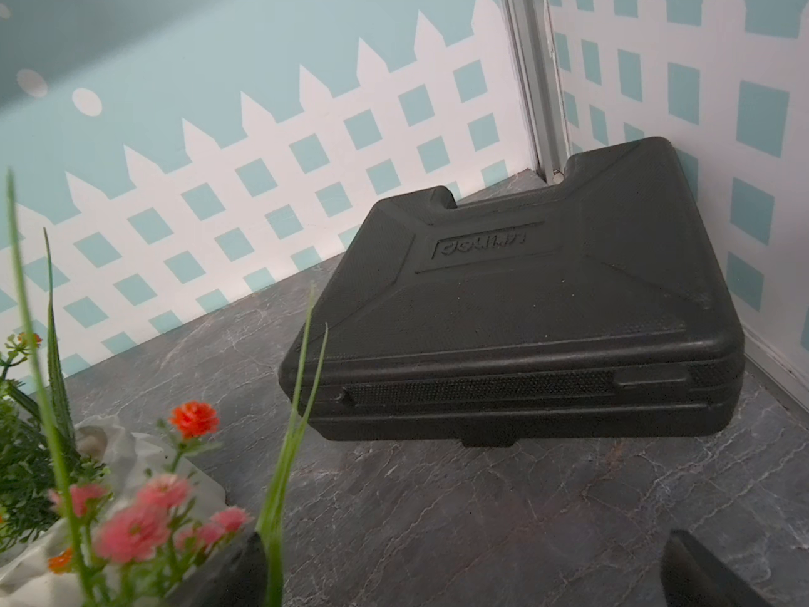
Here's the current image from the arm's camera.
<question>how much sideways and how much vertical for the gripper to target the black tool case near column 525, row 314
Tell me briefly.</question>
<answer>Shift 2.7 cm right and 0.2 cm up.</answer>
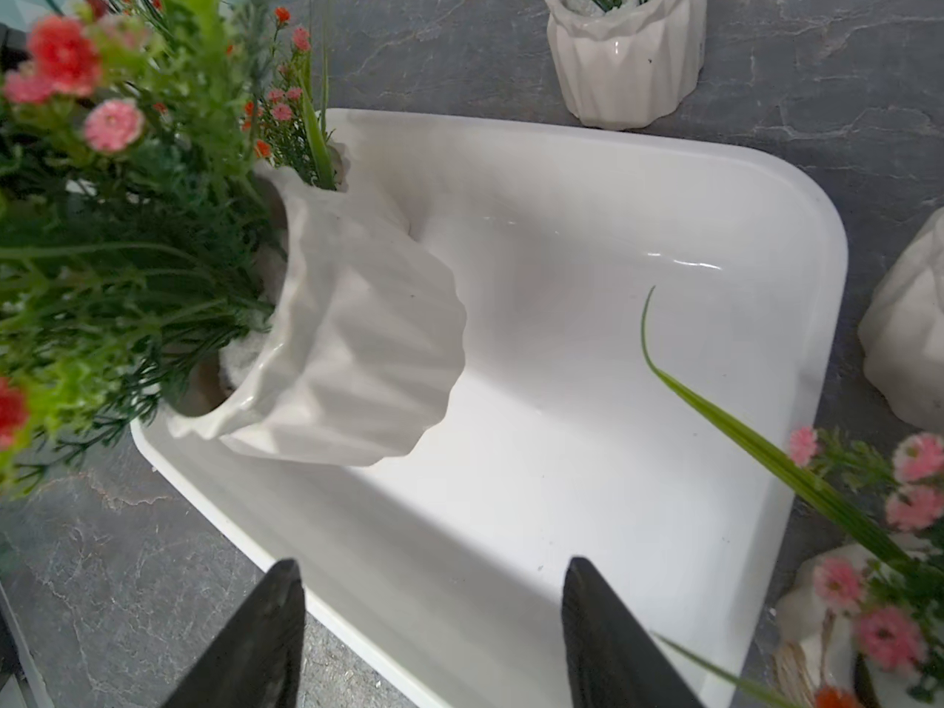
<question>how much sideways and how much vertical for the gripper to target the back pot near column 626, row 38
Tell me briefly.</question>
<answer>Shift 10.3 cm right and 9.3 cm up.</answer>
